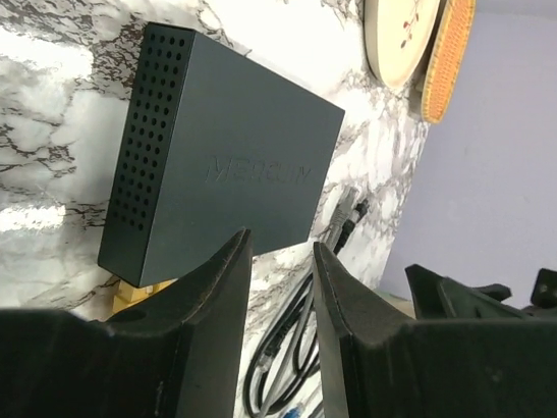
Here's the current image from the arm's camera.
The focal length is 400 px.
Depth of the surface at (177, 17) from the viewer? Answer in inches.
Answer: 6.4 in
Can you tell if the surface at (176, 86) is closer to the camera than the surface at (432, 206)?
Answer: yes
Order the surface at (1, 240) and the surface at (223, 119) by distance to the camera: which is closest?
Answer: the surface at (1, 240)
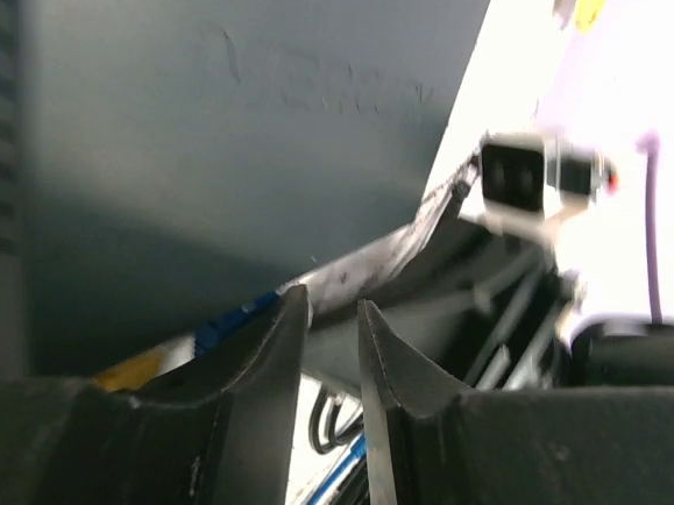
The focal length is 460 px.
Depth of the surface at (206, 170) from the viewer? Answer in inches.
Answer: 3.0 in
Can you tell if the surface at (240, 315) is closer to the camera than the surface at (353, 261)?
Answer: yes
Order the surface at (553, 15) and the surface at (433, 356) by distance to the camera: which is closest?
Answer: the surface at (433, 356)
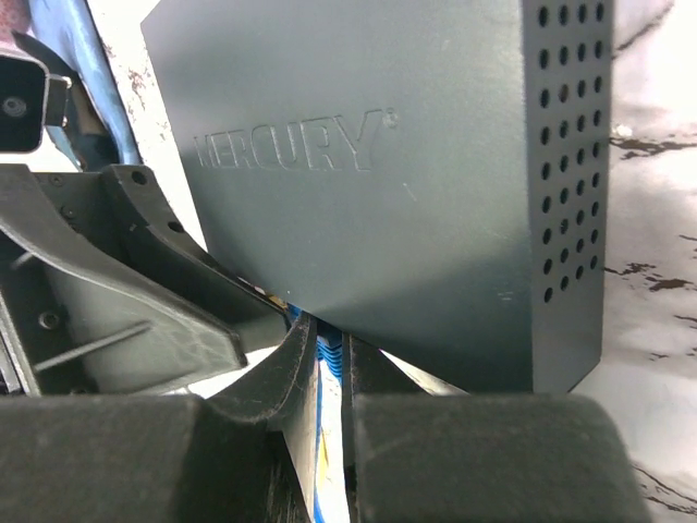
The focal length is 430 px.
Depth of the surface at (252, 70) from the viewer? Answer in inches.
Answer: 4.0 in
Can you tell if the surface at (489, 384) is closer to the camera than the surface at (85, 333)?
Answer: yes
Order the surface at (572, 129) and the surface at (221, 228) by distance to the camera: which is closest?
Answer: the surface at (572, 129)
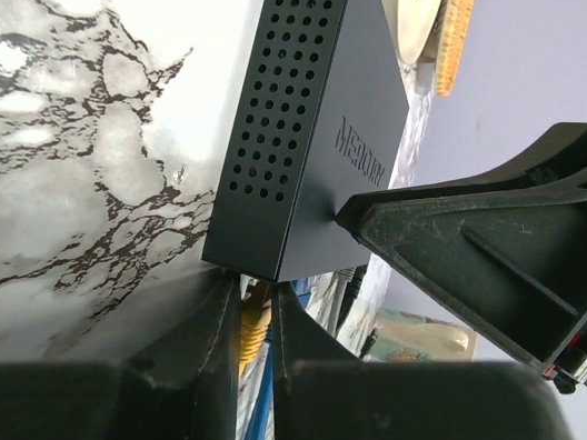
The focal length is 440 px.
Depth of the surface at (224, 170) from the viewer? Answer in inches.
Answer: 5.1 in
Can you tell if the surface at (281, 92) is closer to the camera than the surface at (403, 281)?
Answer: yes
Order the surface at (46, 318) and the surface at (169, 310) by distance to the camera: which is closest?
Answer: the surface at (46, 318)
